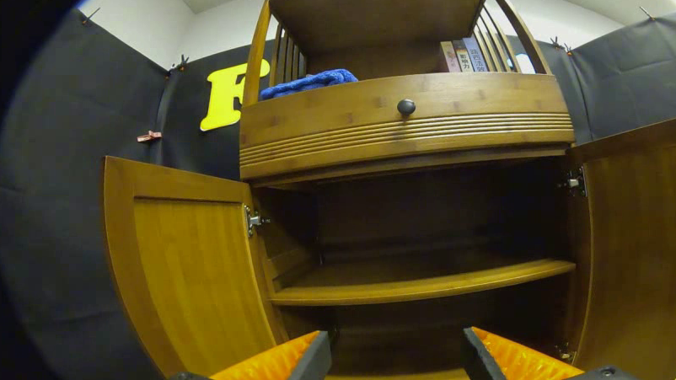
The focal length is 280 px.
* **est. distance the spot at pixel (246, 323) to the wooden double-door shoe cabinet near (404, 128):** 0.395 m.
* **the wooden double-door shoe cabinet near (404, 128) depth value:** 0.381 m.
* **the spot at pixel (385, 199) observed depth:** 0.721 m.
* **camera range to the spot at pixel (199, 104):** 0.958 m.
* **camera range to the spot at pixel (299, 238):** 0.639 m.
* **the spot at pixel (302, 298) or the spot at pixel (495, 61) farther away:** The spot at pixel (495, 61).
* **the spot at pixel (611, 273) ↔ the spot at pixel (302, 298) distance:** 0.480 m.
